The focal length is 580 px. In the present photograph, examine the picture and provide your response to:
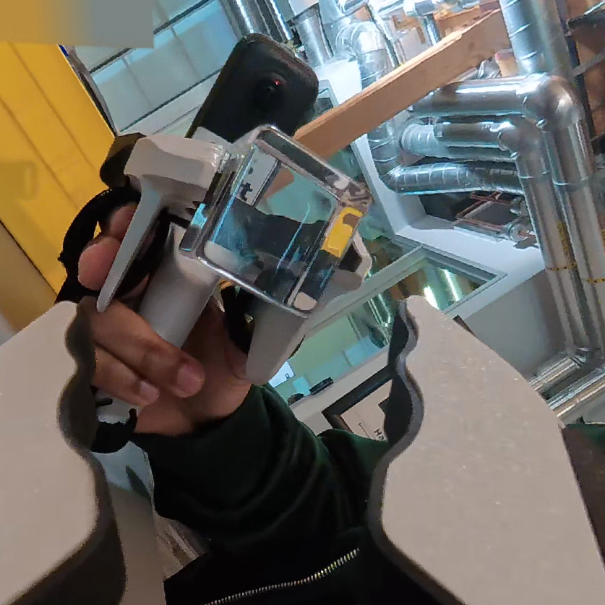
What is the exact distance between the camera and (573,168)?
2.756 metres

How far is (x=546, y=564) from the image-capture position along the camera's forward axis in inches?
2.75

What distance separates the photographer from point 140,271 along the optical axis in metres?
0.223

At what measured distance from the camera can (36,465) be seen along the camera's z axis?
0.078 metres

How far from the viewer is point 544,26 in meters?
2.797

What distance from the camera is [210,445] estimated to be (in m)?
0.323

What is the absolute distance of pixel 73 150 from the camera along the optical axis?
0.400m
